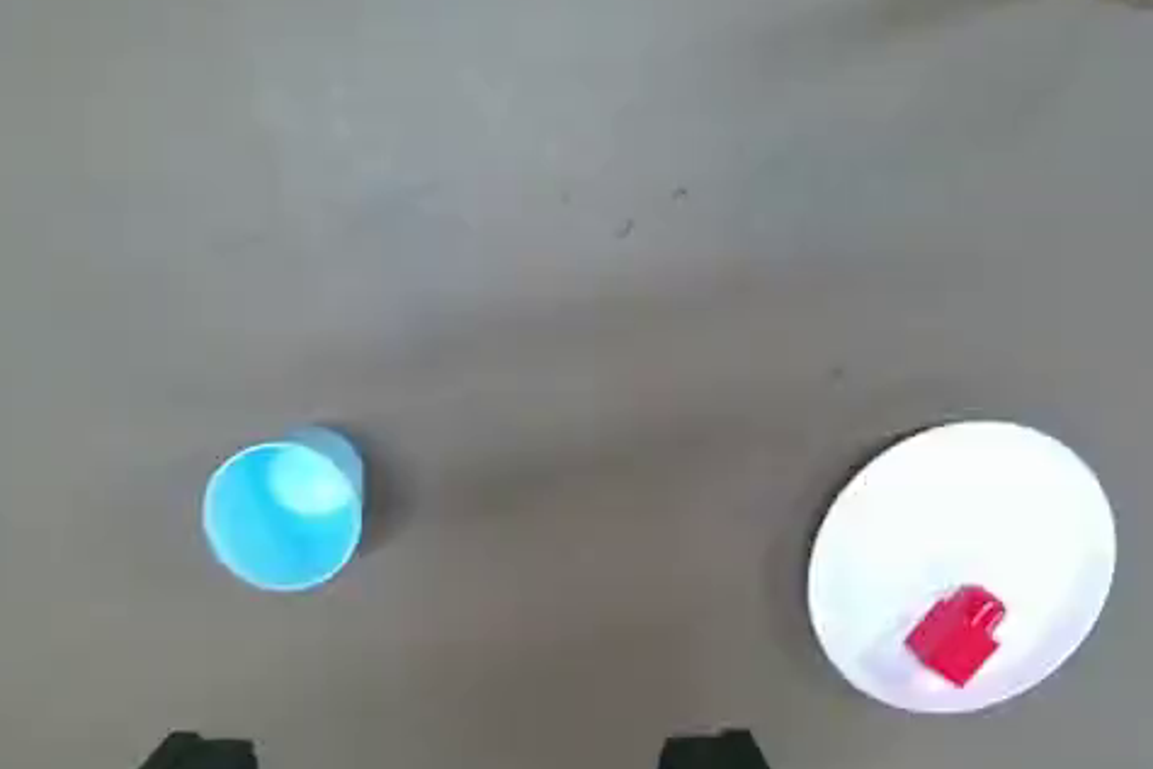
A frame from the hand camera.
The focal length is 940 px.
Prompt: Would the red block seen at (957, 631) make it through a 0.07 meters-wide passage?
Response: yes

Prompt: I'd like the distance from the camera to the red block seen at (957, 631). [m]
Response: I'd estimate 0.557 meters.

